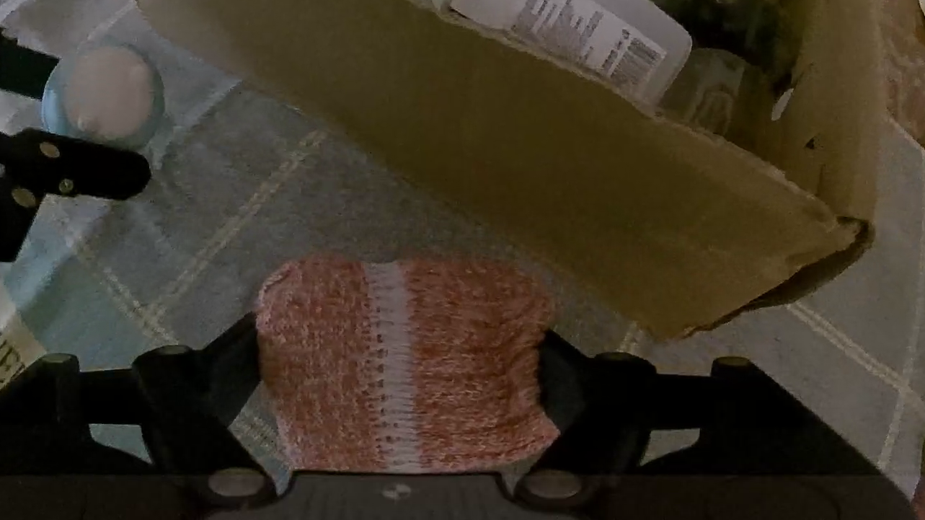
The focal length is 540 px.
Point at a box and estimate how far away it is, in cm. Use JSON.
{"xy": [685, 230], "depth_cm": 11.6}
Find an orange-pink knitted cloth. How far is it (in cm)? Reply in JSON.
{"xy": [408, 367], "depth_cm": 11.7}
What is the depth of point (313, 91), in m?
0.183
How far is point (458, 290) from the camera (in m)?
0.124
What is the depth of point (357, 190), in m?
0.205
